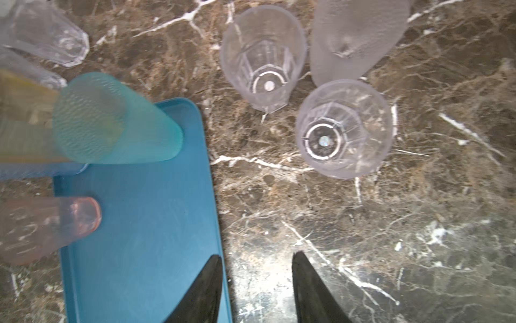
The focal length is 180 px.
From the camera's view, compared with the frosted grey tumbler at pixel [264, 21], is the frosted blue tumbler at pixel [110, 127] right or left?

left

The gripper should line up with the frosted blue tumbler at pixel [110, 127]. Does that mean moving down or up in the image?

up

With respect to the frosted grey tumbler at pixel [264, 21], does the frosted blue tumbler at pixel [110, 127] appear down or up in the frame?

down

